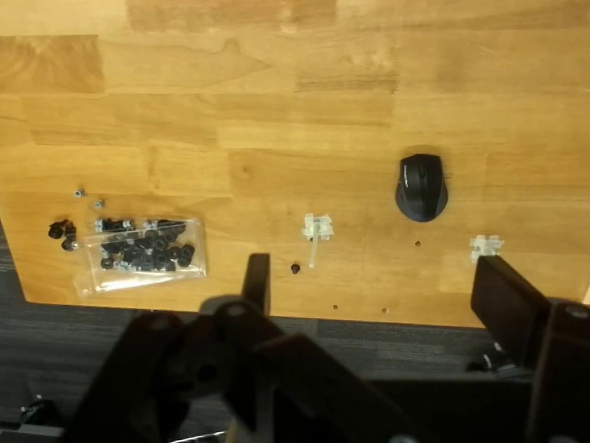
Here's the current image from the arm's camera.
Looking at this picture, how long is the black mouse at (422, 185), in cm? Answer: 9.8 cm
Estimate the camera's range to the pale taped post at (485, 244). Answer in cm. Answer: 67.7 cm
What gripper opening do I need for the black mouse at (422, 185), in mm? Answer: 69 mm
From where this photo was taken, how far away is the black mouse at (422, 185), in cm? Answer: 62.7 cm
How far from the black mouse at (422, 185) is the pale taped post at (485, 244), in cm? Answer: 14.7 cm
